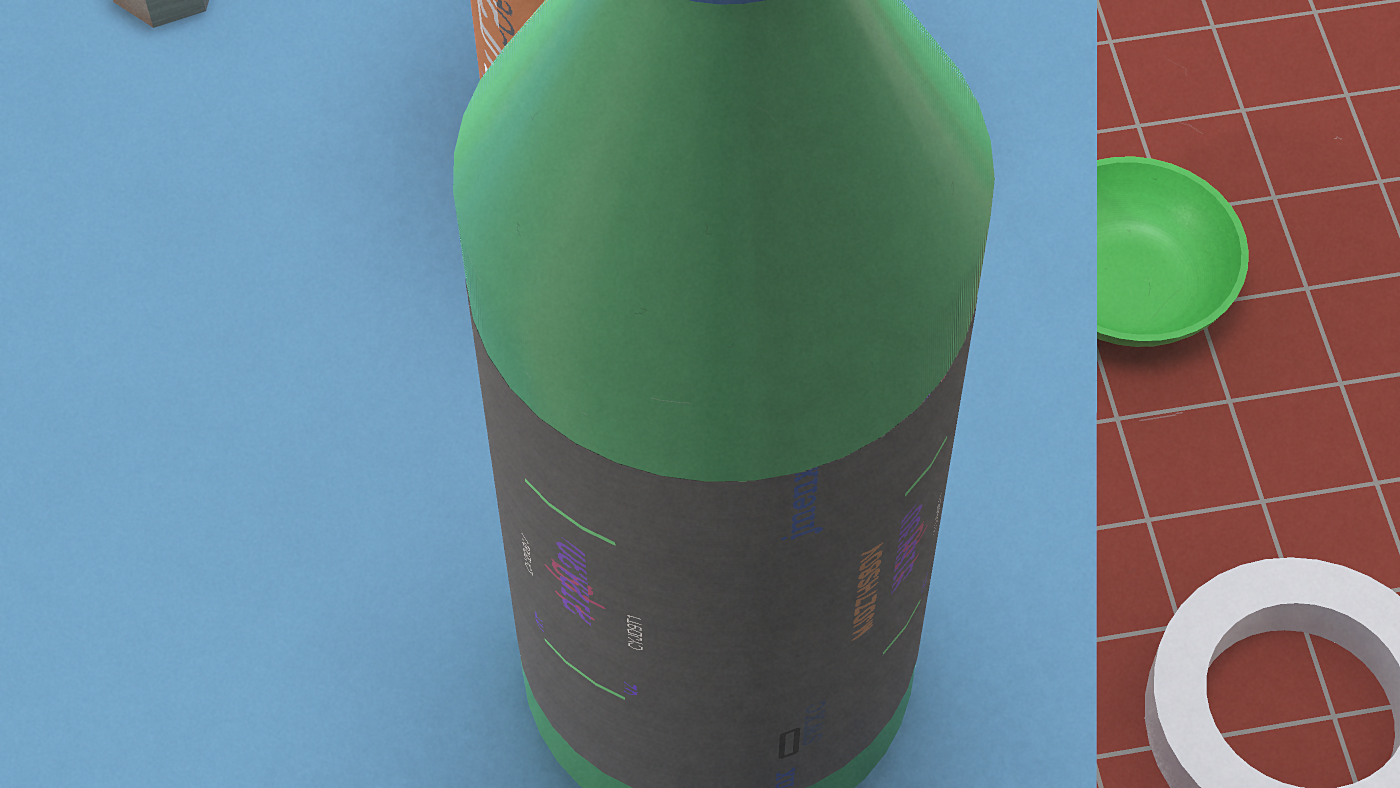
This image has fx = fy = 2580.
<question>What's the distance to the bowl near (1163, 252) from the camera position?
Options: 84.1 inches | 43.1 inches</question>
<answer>43.1 inches</answer>
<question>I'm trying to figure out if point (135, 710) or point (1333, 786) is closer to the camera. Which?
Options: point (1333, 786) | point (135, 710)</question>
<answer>point (135, 710)</answer>
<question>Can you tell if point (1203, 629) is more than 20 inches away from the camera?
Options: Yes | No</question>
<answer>Yes</answer>
